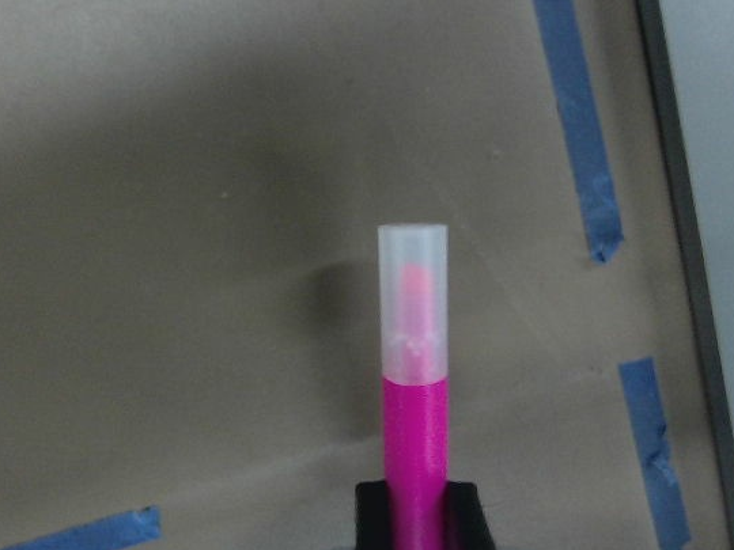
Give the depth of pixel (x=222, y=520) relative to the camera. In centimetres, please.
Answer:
17.1 centimetres
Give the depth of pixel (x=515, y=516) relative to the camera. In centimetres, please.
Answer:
17.7 centimetres
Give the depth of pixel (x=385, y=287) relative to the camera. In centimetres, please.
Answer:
15.0 centimetres
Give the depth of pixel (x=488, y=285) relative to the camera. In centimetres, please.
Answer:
16.8 centimetres
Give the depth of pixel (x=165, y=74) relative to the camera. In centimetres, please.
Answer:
15.6 centimetres
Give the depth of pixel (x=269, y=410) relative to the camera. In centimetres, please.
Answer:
16.8 centimetres
